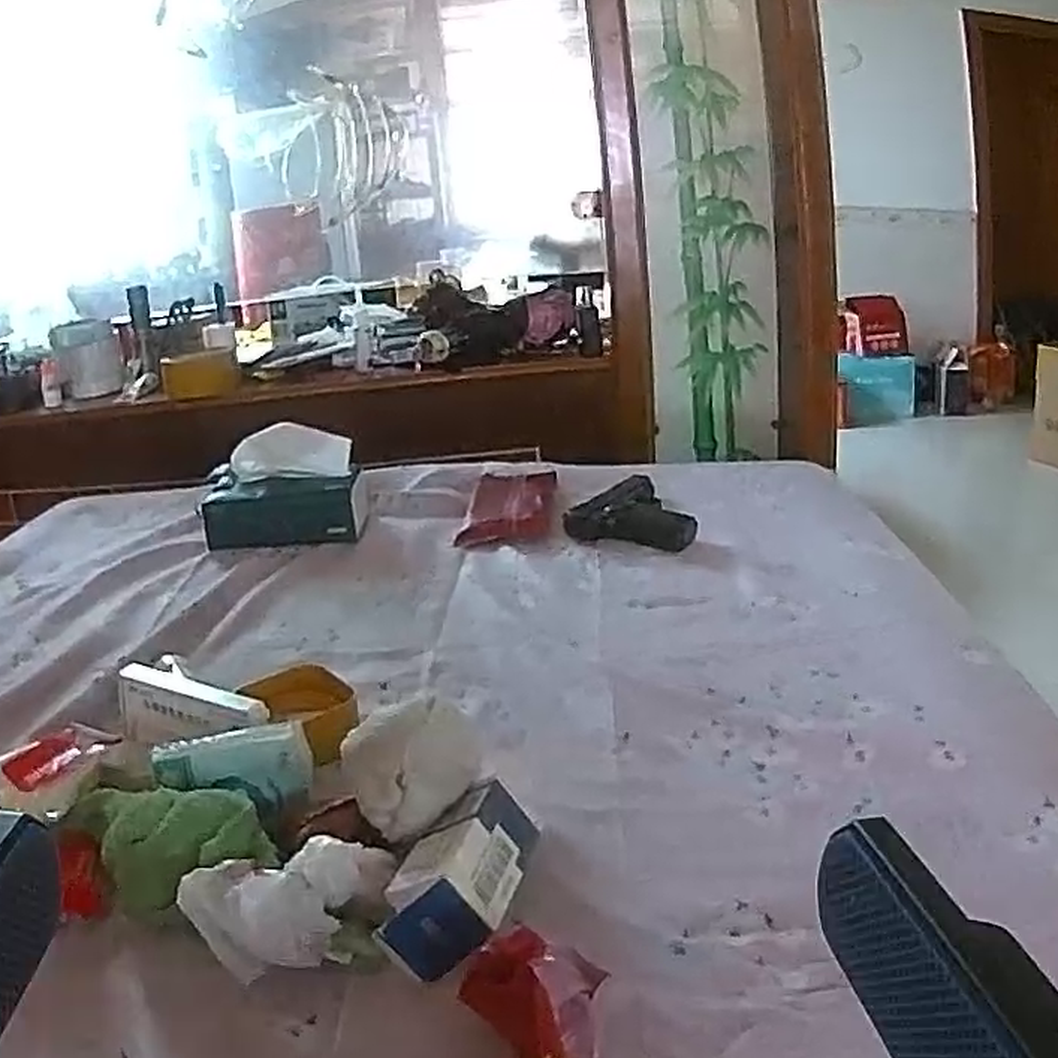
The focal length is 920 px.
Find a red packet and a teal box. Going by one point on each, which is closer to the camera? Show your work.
Red packet: pixel (534, 989), depth ~ 27.9 cm
Teal box: pixel (286, 511), depth ~ 84.2 cm
Compare the depths: 27.9 < 84.2
Answer: red packet
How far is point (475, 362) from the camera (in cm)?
117.4
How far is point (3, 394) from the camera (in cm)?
129.3
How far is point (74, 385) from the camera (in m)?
1.28
